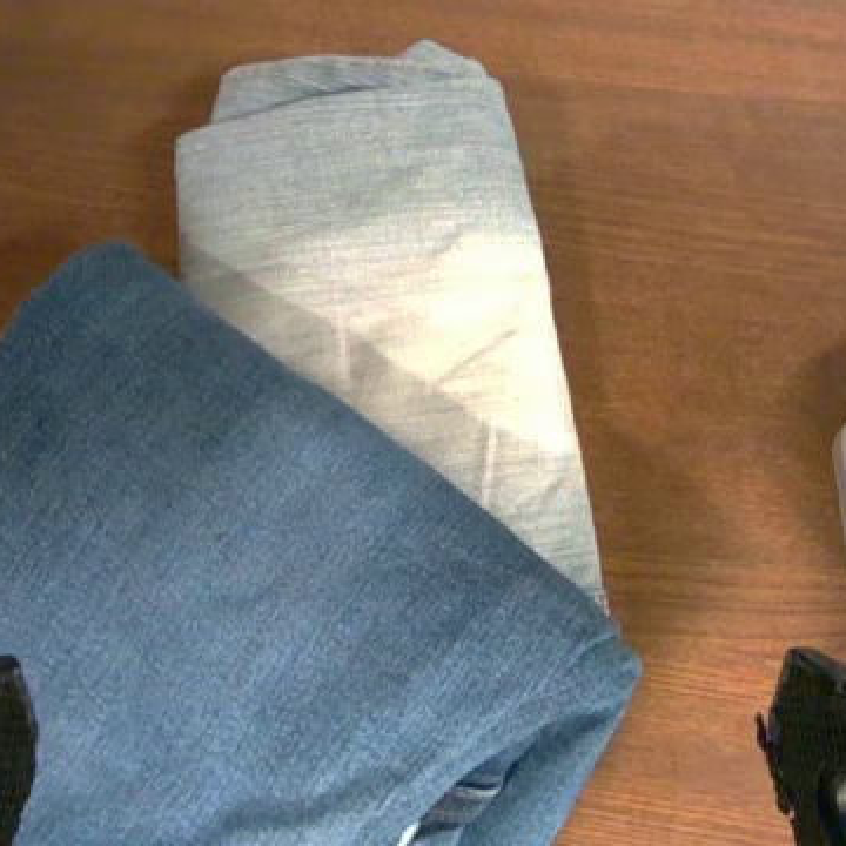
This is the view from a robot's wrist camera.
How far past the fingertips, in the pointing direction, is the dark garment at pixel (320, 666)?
96 mm.

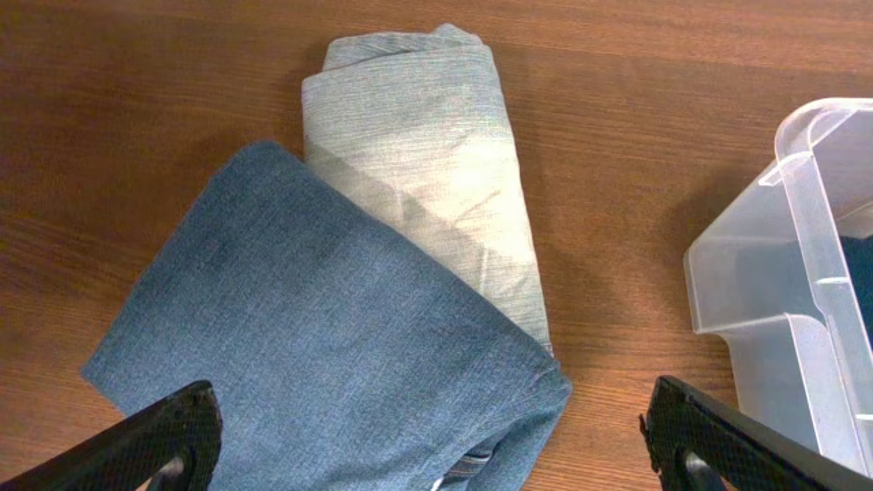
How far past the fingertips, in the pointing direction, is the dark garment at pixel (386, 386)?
96 mm.

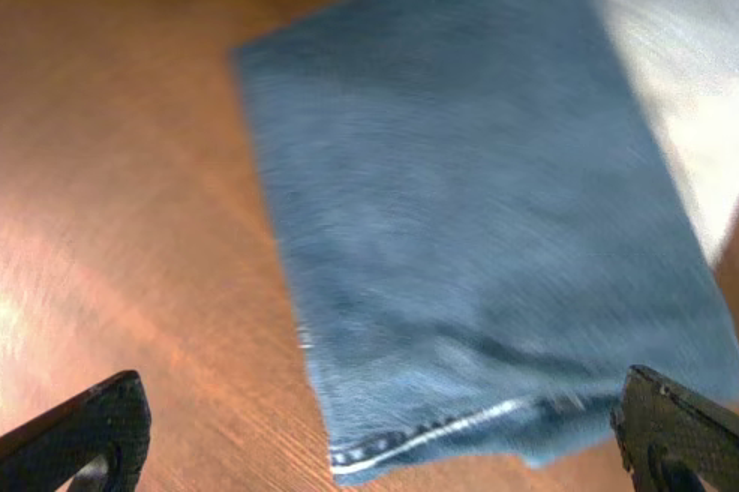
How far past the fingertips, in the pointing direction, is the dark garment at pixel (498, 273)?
107 mm.

